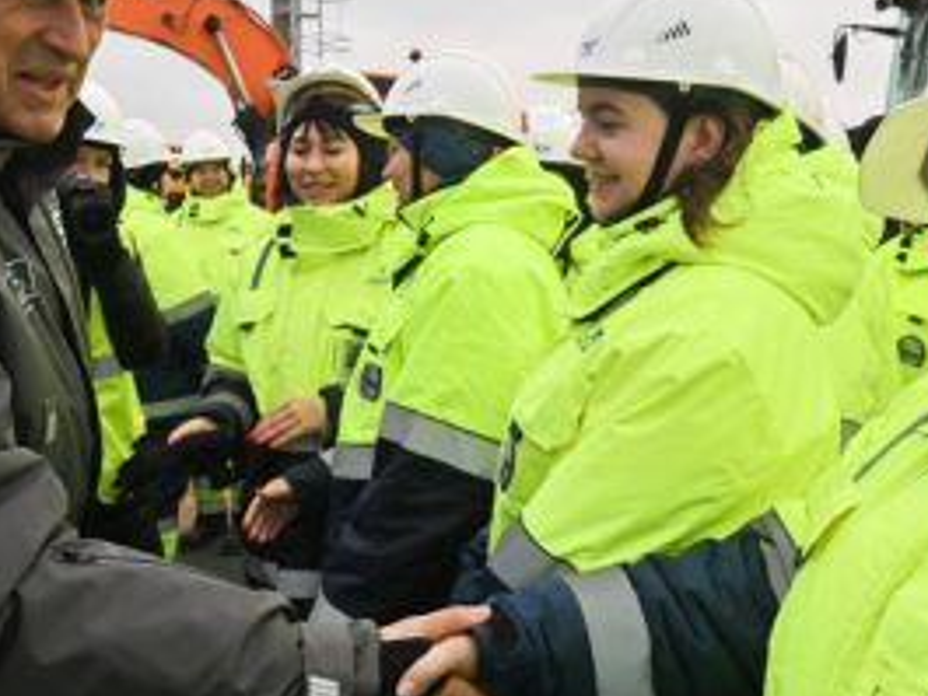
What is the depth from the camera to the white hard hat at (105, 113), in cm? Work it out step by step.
Edge pixels: (98, 82), (100, 148)
Physical span across the view ≈ 29.4 cm
Apparent span = √((100 − 98)² + (148 − 82)²) = 66 px
Focal length ≈ 1210 px
Distance from the camera = focal length × physical span / apparent span = 1210 × 29.4 / 66 = 539.0 cm
